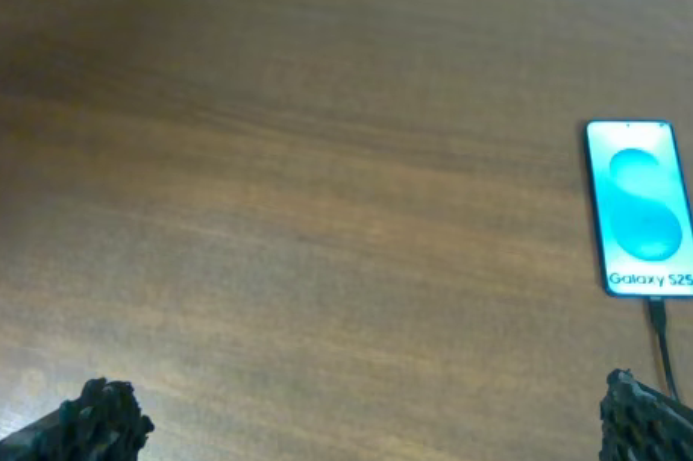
How much space is there between your fingertips and the phone? 0.380m
